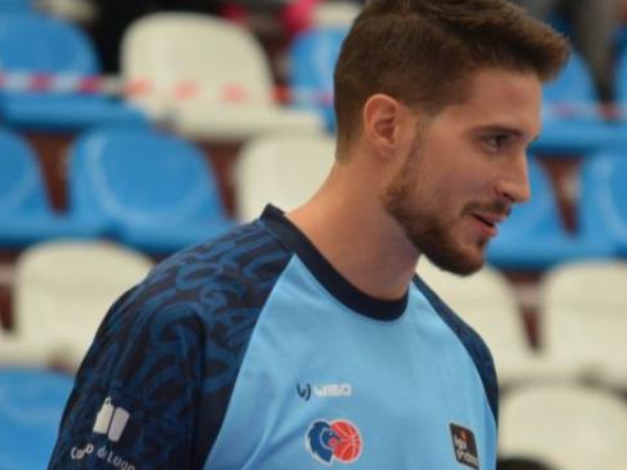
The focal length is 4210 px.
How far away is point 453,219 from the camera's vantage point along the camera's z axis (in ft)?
16.1

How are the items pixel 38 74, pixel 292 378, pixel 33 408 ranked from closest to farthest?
pixel 292 378 → pixel 33 408 → pixel 38 74

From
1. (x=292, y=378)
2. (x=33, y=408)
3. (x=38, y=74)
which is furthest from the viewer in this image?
(x=38, y=74)

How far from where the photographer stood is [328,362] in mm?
4896

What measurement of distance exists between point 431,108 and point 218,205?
10646 millimetres

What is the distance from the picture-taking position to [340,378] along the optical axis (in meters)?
4.89

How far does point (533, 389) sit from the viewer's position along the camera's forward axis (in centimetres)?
1440

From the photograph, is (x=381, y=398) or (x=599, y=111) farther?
(x=599, y=111)

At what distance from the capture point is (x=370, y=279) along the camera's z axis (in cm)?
503

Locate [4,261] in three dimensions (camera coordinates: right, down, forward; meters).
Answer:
(-1.09, 0.09, 14.92)

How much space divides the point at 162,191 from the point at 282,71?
213cm

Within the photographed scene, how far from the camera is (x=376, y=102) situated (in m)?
4.99

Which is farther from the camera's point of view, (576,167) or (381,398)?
(576,167)

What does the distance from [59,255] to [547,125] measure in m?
3.49

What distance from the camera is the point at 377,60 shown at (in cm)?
501

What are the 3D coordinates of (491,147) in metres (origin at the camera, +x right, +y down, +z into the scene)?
(0.21, -0.10, 4.94)

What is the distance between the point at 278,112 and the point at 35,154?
3.42 feet

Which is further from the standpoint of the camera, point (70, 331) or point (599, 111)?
point (599, 111)

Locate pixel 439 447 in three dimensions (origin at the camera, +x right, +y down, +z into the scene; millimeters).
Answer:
(150, 254, 5026)

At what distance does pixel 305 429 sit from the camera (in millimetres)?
4785

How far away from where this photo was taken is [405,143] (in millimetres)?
4959

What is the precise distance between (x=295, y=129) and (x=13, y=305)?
1.94 m

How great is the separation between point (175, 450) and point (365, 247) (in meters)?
0.50
